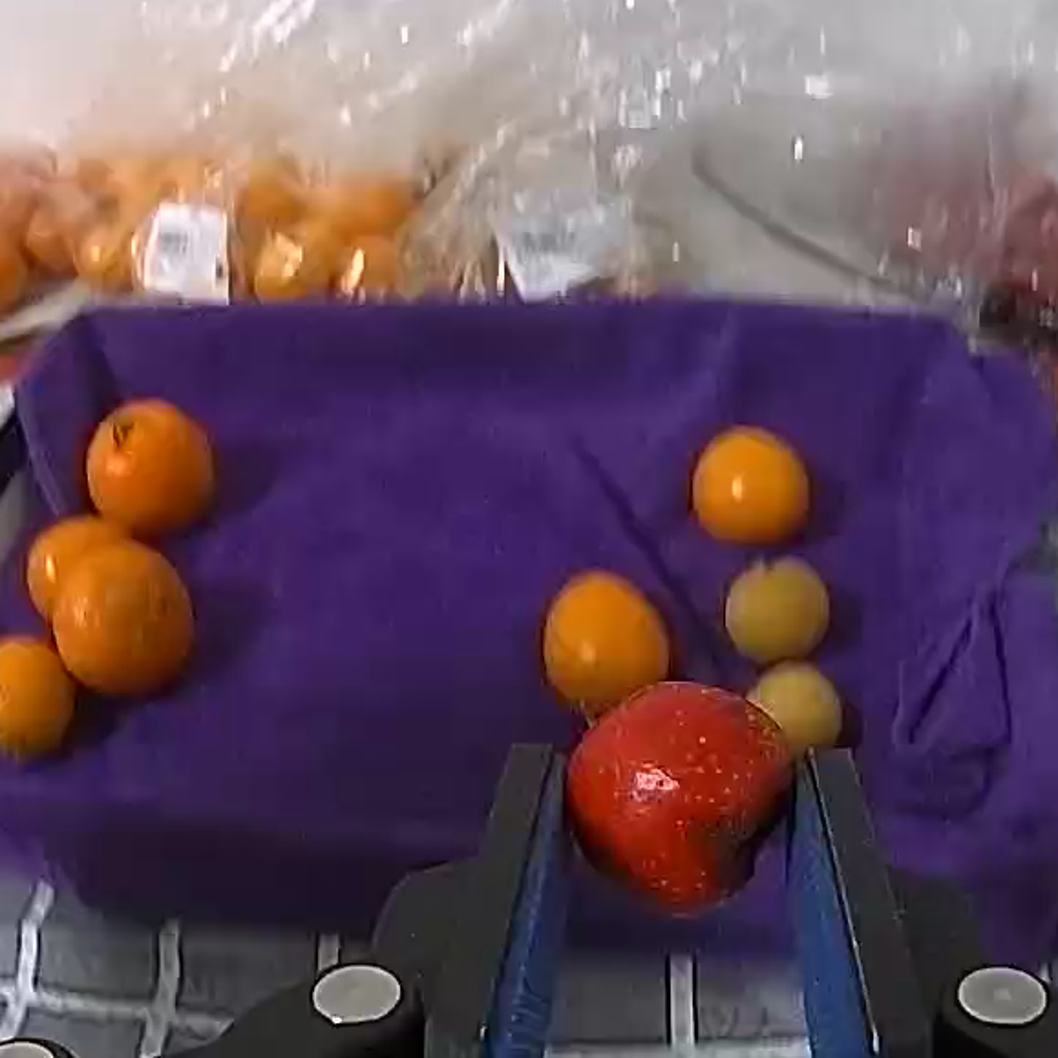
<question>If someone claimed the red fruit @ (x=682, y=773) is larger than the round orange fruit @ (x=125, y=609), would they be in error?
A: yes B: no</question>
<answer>A</answer>
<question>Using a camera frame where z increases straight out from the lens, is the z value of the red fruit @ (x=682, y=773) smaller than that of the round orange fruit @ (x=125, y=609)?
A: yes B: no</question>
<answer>A</answer>
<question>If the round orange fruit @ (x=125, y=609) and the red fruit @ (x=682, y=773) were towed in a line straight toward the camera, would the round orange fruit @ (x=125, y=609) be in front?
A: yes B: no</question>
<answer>B</answer>
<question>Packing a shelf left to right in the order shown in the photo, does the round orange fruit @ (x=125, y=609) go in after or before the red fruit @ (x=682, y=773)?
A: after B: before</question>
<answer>B</answer>
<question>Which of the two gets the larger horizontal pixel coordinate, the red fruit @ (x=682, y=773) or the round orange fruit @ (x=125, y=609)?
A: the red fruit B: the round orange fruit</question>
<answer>A</answer>
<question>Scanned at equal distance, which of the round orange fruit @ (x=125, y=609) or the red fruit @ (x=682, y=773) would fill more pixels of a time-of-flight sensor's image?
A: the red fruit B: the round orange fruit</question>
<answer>B</answer>
